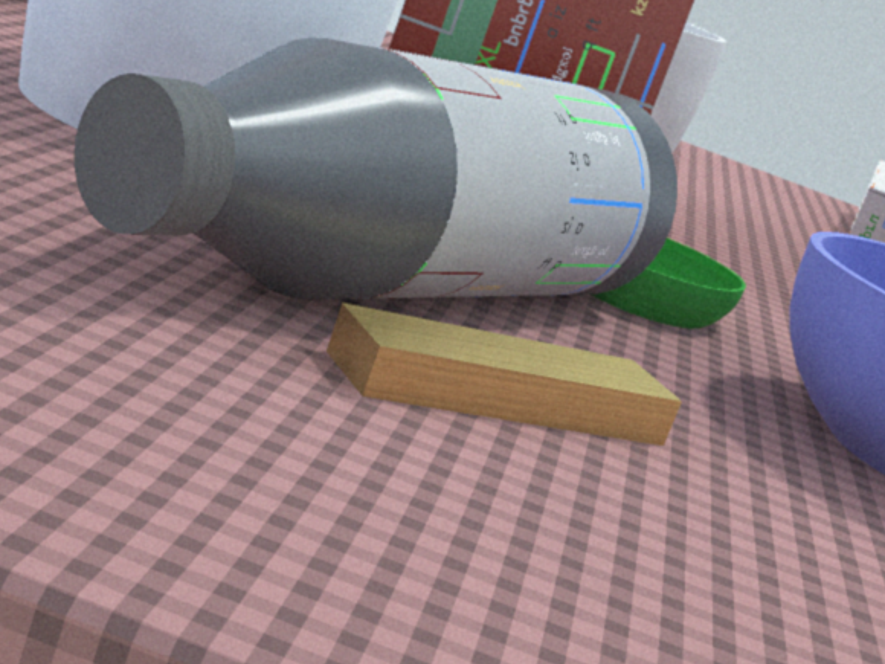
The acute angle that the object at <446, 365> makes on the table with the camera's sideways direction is 24°.
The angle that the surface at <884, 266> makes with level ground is 88°.
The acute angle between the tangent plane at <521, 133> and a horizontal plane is 46°.
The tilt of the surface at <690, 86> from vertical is 3°.
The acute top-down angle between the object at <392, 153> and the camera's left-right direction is 51°.
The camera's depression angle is 16°.
